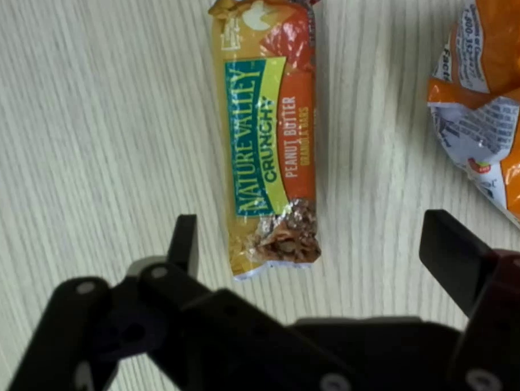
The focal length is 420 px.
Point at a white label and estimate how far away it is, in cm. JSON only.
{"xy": [469, 31], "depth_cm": 15.0}
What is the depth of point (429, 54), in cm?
19.1
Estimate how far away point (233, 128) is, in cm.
17.4
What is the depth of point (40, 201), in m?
0.211
